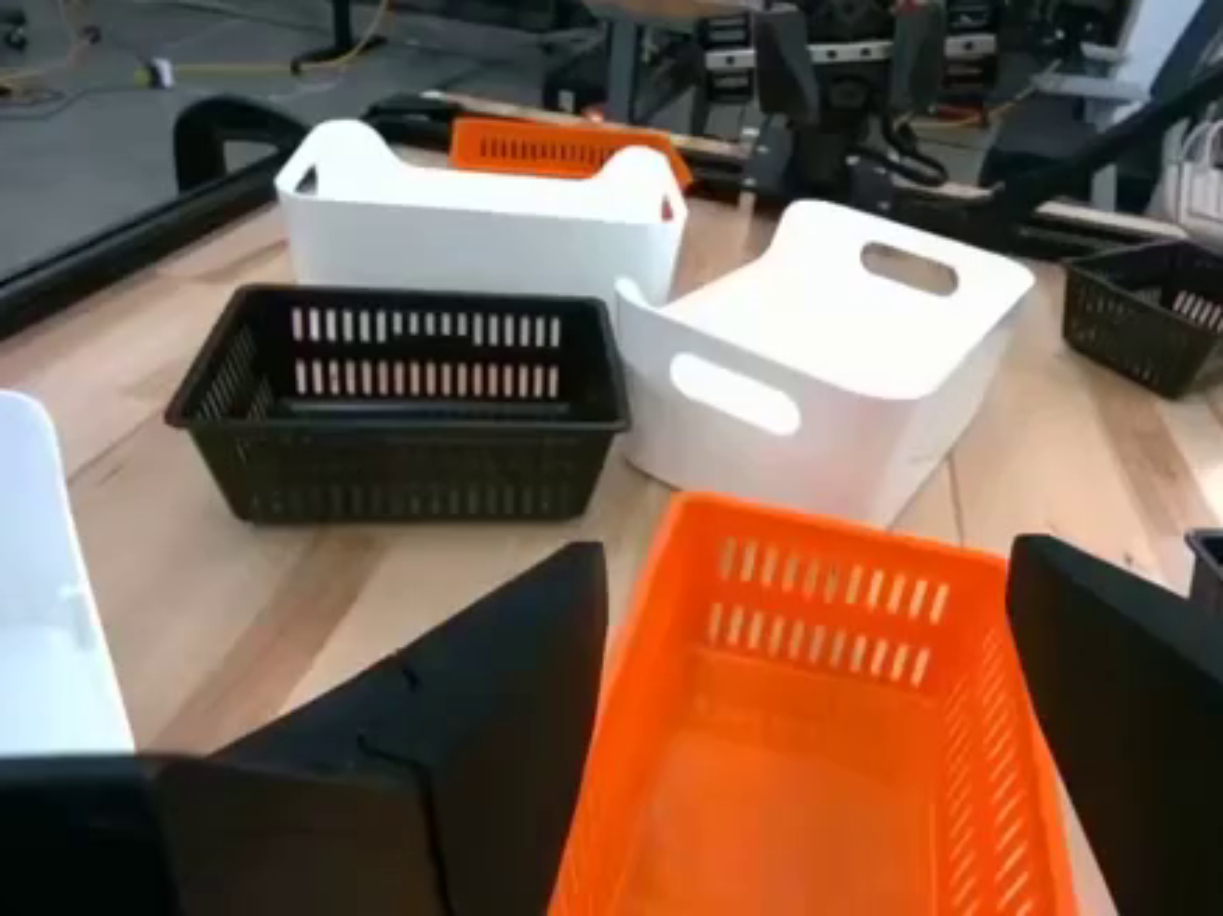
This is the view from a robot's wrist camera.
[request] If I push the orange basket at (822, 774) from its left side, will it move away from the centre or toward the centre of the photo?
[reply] away from the centre
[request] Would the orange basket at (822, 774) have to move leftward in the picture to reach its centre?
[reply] yes
